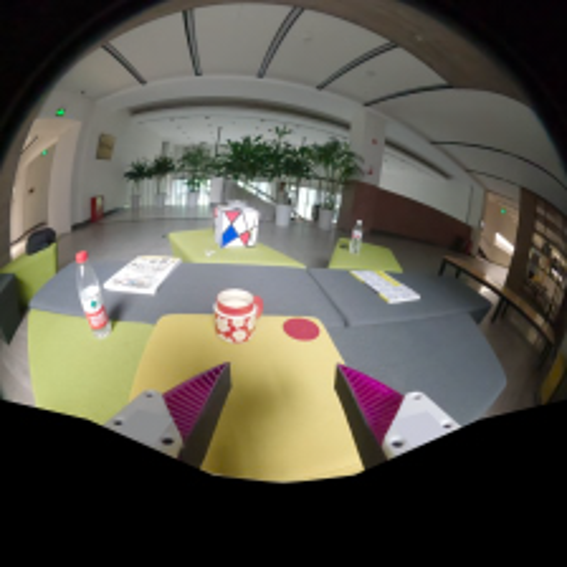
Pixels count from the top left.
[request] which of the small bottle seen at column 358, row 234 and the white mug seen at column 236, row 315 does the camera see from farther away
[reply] small bottle
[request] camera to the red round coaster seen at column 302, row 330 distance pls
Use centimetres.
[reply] 53
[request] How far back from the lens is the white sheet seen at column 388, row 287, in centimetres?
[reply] 95
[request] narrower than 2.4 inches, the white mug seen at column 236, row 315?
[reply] nope
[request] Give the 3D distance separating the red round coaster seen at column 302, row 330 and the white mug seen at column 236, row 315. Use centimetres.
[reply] 18
